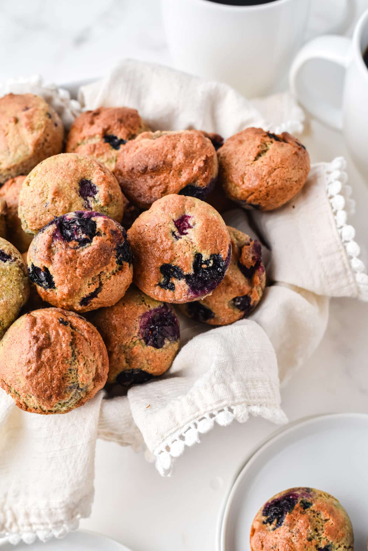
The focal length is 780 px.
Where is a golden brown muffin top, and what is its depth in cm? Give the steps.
Location: (166, 166)
Opposite edges: (115, 175), (216, 156)
Span in the image = √((216 − 115)² + (175 − 156)²) = 103 px
Physical span ≈ 5.7 cm
Distance from the camera = focal length × physical span ÷ span in the image = 780 × 5.7 ÷ 103 = 43.2 cm
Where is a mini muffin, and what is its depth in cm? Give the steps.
Location: (180, 249)
Opposite edges: (171, 302), (187, 197)
Span in the image = √((187 − 171)² + (302 − 197)²) = 106 px
Physical span ≈ 5.5 cm
Distance from the camera = focal length × physical span ÷ span in the image = 780 × 5.5 ÷ 106 = 40.5 cm
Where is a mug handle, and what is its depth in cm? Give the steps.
Location: (326, 53)
Opposite edges: (316, 117), (326, 35)
Span in the image = √((326 − 316)² + (117 − 35)²) = 83 px
Physical span ≈ 5.6 cm
Distance from the camera = focal length × physical span ÷ span in the image = 780 × 5.6 ÷ 83 = 52.6 cm
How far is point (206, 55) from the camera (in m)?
0.552
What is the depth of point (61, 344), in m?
0.392
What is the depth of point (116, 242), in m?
0.394
